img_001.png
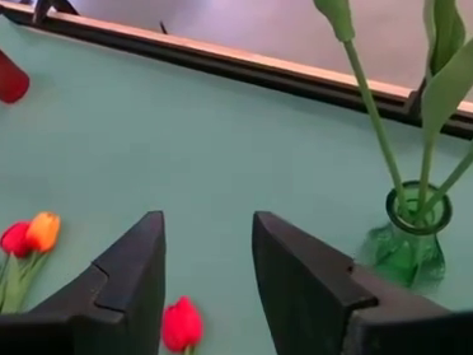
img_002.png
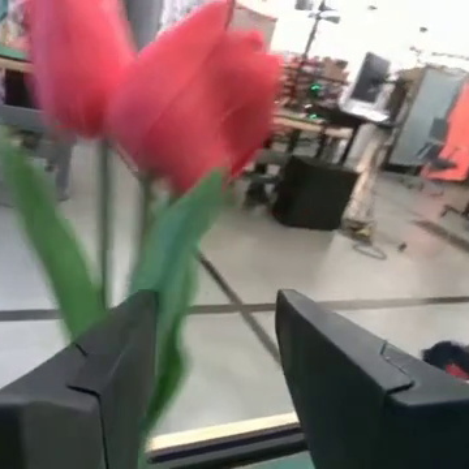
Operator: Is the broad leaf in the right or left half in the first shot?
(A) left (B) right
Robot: B
